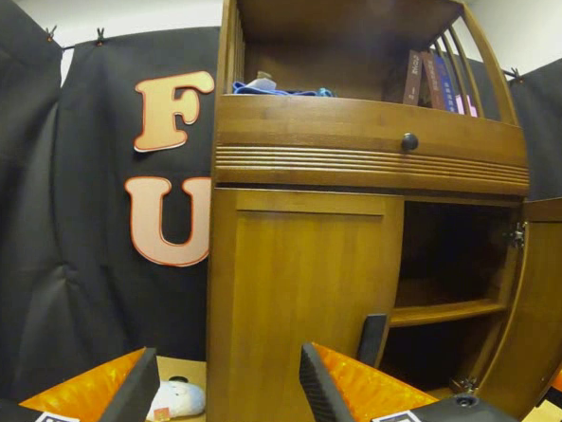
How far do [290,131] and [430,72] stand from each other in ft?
1.704

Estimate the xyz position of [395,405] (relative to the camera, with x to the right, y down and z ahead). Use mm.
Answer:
(47, 81, 86)

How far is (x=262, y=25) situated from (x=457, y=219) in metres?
0.793

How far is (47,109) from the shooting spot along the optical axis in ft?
2.592

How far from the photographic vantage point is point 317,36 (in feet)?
2.495

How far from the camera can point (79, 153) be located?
2.876ft

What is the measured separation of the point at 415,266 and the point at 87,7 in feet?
6.195

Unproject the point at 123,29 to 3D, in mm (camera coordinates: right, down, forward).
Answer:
(-649, -921, 975)

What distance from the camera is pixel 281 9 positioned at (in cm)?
64.1

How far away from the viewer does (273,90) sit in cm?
53.9

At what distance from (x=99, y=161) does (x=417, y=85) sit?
102.4cm

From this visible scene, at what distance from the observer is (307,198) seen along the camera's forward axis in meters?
0.424

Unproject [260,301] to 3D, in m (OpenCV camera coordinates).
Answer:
(-0.027, 0.150, 0.425)

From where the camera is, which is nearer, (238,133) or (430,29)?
(238,133)

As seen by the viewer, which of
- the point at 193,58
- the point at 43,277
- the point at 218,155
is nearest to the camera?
the point at 218,155

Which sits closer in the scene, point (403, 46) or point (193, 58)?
point (403, 46)

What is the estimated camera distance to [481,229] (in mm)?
589

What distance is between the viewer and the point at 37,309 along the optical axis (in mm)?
674

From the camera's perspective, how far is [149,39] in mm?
957

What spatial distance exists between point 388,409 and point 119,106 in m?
1.150

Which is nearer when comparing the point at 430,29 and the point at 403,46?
the point at 430,29

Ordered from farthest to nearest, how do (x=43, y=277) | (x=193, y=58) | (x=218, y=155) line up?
(x=193, y=58) → (x=43, y=277) → (x=218, y=155)

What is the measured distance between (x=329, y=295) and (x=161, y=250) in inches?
25.38
